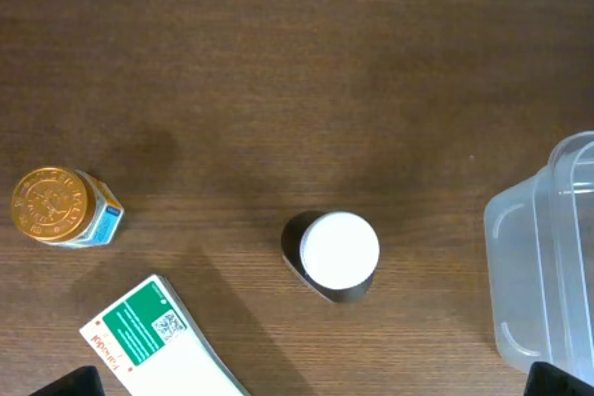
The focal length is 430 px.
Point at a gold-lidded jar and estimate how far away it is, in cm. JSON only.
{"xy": [52, 206], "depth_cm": 21.8}
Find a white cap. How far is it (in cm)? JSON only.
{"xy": [338, 247], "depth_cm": 16.3}
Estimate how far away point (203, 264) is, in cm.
27.1
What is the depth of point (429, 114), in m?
0.292
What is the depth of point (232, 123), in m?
0.283
